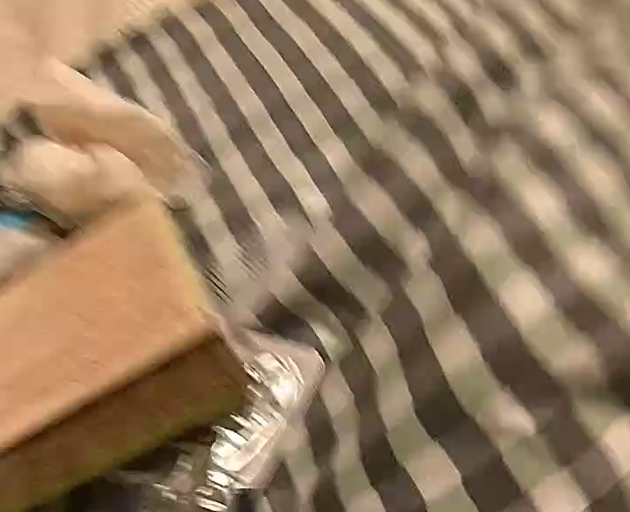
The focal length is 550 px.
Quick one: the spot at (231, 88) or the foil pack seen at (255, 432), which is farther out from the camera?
the spot at (231, 88)
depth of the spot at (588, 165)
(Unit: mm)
121 mm
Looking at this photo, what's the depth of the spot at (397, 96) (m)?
0.200 m
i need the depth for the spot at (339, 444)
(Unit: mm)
119 mm
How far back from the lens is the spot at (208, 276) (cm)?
18.1 cm
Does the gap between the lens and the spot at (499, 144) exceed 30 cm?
no
